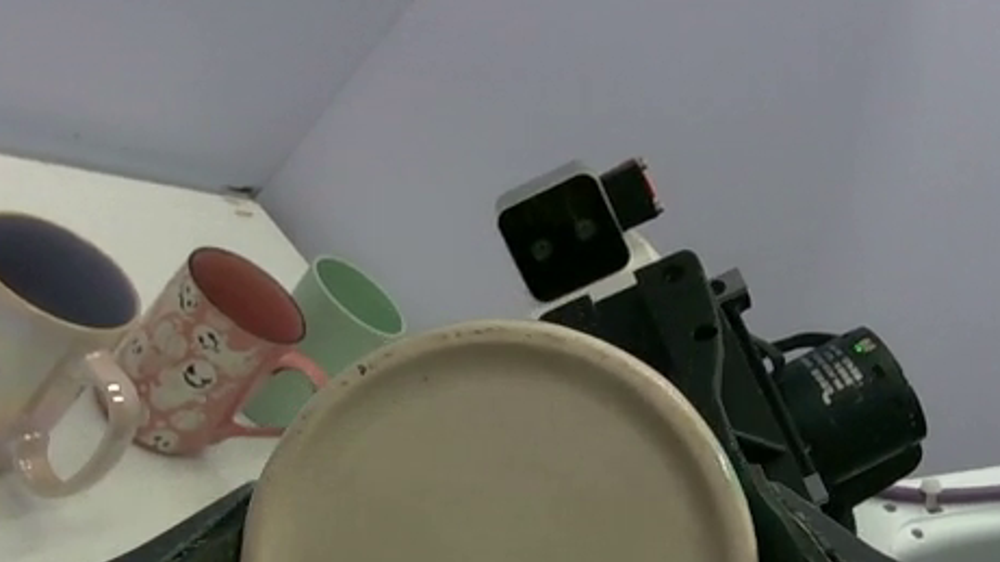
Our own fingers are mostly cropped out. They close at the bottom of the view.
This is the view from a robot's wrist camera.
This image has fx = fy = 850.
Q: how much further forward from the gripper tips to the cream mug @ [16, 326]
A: 0.209 m
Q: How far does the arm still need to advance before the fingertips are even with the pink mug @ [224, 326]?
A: 0.294 m
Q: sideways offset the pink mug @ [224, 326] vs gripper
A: 0.189 m to the left
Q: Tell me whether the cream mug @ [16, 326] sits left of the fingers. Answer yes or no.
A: yes
